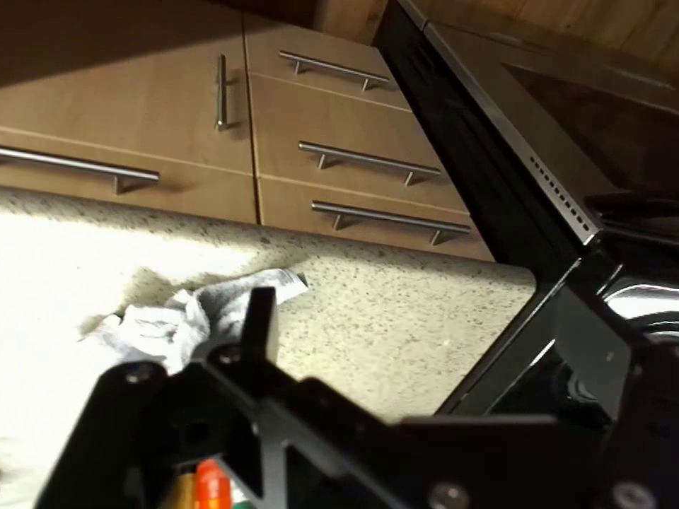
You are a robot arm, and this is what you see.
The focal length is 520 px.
depth to the spot at x=460, y=100 (mm): 811
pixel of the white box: not visible
pixel of the towel: x=178, y=322
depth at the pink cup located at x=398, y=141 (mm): not in frame
